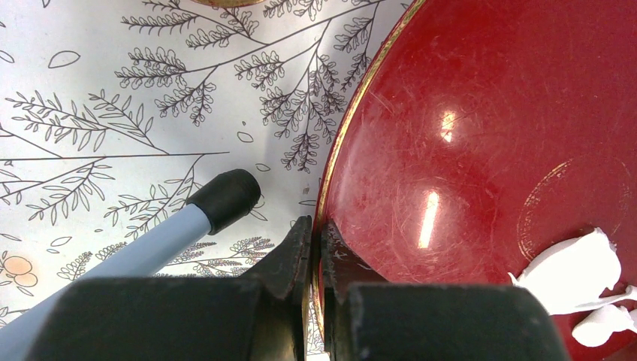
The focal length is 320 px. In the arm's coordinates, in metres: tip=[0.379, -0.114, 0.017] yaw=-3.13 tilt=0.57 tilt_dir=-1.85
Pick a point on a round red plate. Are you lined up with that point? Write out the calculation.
Round red plate: pixel (483, 163)
Going straight down, the gripper lands at: (313, 220)
Gap right in the image ~ 0.081 m
Gap up in the image ~ 0.026 m
Image right, in the arm's axes = (cos(yaw), sin(yaw)) = (cos(-3.13), sin(-3.13)) = (-1.000, -0.012)
Image up, in the arm's axes = (-sin(yaw), cos(yaw)) = (0.012, -1.000)
Move = gap right * image right + gap up * image up = 0.081 * (-1.000, -0.012) + 0.026 * (0.012, -1.000) = (-0.081, -0.027) m
New position = tip + move = (0.379, -0.114) + (-0.081, -0.027) = (0.298, -0.141) m
Length of the move = sqrt((-0.081)**2 + (-0.027)**2) = 0.085 m
Lined up (within 0.02 m)? 0.085 >= 0.02, so no
